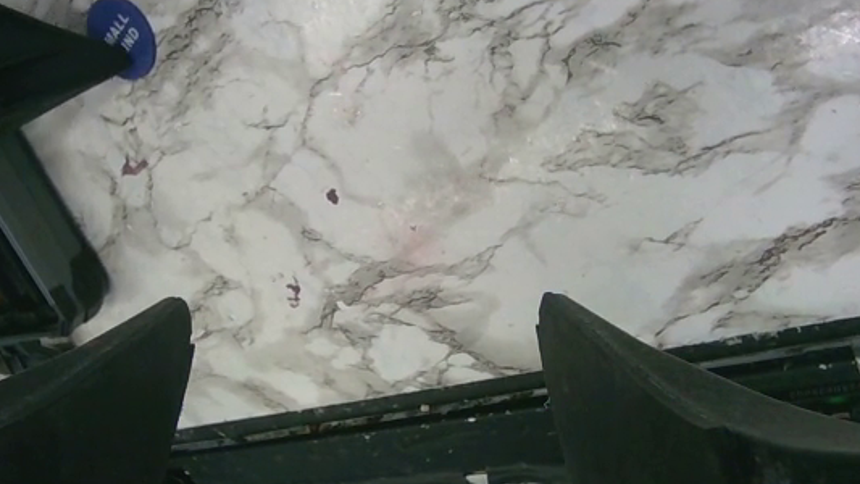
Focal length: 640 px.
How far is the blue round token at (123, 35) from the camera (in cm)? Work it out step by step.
Real size: about 4.8 cm
Edge pixels: (98, 0), (149, 70)
Apparent size = sqrt((149 - 98)^2 + (70 - 0)^2) = 87 px
Depth = focal length * real size / apparent size = 640 * 4.8 / 87 = 35.3 cm
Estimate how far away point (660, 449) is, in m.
0.081
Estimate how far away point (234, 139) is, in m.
0.369
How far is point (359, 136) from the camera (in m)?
0.335
